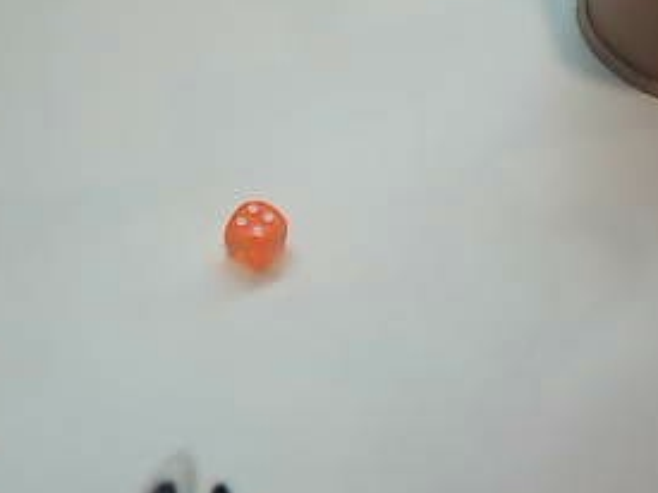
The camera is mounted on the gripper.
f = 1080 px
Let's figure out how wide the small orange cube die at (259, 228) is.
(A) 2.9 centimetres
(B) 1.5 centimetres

(B) 1.5 centimetres

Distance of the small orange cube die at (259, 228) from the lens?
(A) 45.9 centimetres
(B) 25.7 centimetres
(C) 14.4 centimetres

(B) 25.7 centimetres

